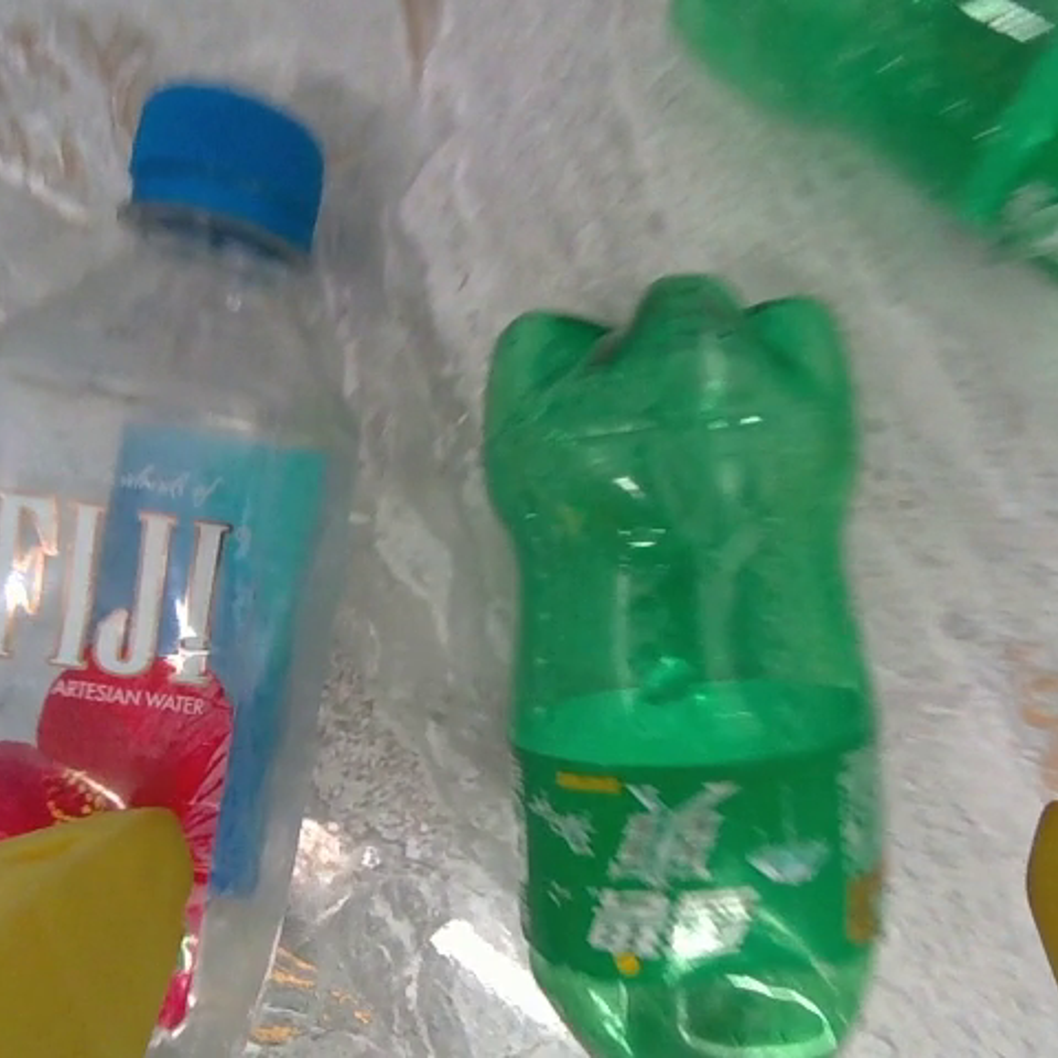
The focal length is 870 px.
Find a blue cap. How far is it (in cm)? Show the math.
Position in the image: (217, 153)
Endpoints: (216, 215), (249, 96)
Apparent span = sqrt((249 - 216)^2 + (215 - 96)^2) = 123 px
True span ≈ 2.1 cm
Distance = focal length * true span / apparent span = 870 * 2.1 / 123 = 14.9 cm
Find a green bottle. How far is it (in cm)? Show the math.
Position in the image: (673, 452)
Endpoints: (516, 682), (863, 659)
Apparent span = sqrt((863 - 516)^2 + (682 - 659)^2) = 348 px
True span ≈ 5.3 cm
Distance = focal length * true span / apparent span = 870 * 5.3 / 348 = 13.2 cm
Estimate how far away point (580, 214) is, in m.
0.18
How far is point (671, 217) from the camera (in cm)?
18.1
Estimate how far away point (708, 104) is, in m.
0.18
